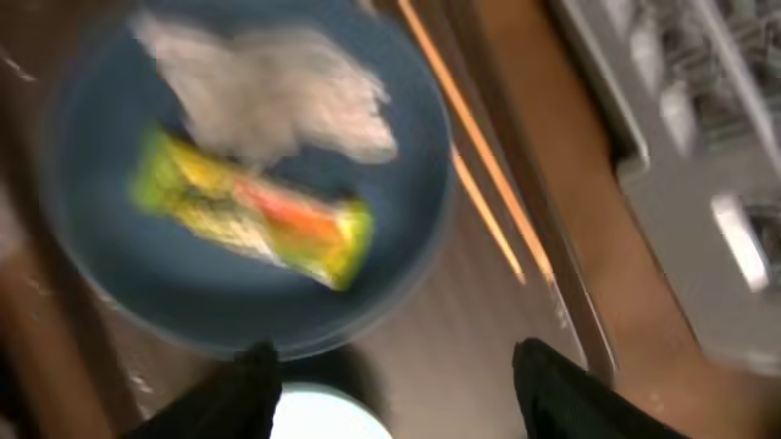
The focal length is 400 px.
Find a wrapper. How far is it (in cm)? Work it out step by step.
Location: (250, 210)
Edges: (138, 172), (367, 251)
Size in the image = sqrt((367 - 138)^2 + (251 - 172)^2) = 242 px
Real size: about 13.8 cm
Distance = focal length * real size / size in the image = 400 * 13.8 / 242 = 22.8 cm
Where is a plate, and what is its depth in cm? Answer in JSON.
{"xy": [105, 255], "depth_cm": 19.5}
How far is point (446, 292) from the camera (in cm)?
26.3
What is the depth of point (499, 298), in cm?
26.8
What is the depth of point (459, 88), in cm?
27.2
